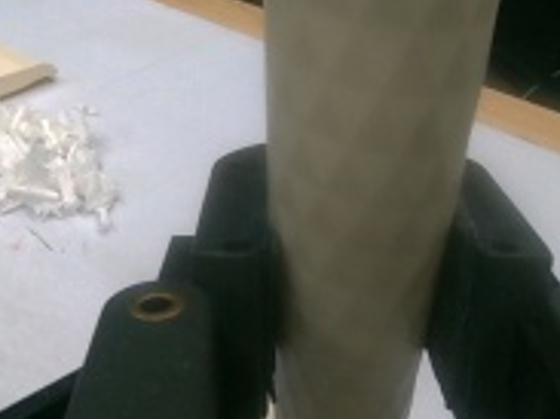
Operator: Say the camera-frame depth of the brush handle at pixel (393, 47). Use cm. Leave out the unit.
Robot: 6.3
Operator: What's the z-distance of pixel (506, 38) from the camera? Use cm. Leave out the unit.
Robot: 184.8
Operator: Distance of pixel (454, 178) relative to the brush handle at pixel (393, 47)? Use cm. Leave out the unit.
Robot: 2.1
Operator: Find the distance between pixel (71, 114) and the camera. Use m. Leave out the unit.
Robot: 0.463
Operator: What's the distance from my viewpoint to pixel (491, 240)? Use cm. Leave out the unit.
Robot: 7.9
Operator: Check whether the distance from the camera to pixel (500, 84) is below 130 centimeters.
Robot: Nope
